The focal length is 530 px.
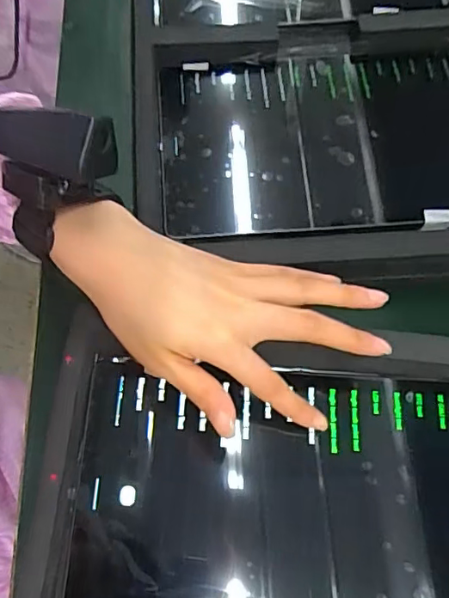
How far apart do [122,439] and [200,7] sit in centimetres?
38.2

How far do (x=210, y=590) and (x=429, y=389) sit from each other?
184 mm

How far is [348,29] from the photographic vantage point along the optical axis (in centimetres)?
48.2

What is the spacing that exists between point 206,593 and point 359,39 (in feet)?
1.429

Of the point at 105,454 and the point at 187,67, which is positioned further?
the point at 187,67

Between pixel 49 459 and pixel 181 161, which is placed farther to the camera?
pixel 181 161

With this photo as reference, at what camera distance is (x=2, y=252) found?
1.236m

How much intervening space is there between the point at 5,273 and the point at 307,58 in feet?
3.159

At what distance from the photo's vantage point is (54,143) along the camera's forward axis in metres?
0.265

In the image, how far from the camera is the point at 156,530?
0.287 metres

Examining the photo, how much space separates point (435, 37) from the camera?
475 millimetres

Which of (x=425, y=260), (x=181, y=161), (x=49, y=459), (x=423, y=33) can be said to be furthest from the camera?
(x=423, y=33)

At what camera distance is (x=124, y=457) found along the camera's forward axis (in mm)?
305

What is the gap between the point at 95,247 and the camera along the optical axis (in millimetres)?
286

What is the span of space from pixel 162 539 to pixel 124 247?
16.4cm

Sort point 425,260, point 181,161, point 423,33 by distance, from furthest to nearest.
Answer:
1. point 423,33
2. point 181,161
3. point 425,260

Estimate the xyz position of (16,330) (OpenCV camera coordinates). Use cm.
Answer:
(-47.3, 7.5, 118.5)

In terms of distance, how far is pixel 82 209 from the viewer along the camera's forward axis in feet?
0.968

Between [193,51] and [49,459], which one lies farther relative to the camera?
[193,51]

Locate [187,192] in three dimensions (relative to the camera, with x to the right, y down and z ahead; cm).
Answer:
(-2.8, -7.6, 40.8)

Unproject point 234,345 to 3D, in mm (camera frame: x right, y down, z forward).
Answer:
(5, 27, 290)

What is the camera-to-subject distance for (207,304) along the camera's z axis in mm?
286

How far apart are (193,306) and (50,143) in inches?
4.14
